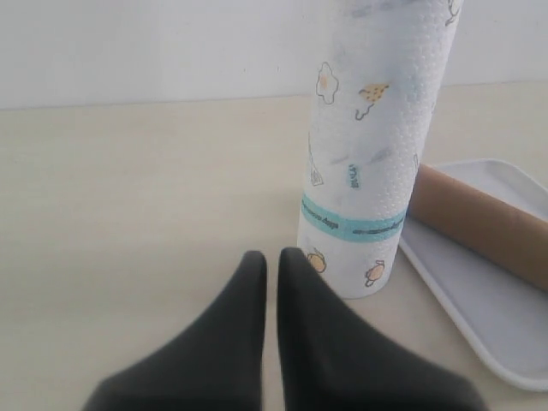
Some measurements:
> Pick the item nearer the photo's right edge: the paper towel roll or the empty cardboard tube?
The empty cardboard tube.
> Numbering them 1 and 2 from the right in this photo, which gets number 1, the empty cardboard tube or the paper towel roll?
The empty cardboard tube.
